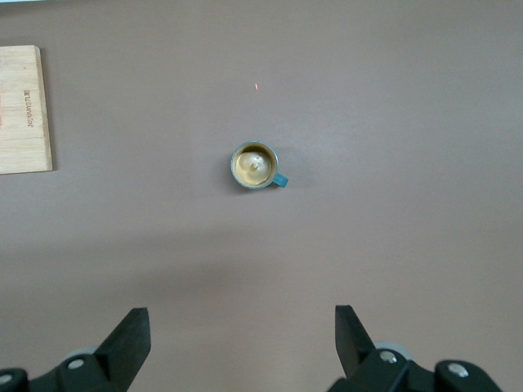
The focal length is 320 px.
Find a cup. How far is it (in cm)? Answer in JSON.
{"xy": [253, 161], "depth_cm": 62.8}
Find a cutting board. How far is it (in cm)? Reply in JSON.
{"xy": [24, 128], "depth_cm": 59.9}
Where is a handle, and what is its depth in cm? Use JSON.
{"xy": [280, 180], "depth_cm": 61.7}
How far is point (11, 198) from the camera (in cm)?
62.4
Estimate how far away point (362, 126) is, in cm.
63.5
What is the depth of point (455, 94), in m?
0.635
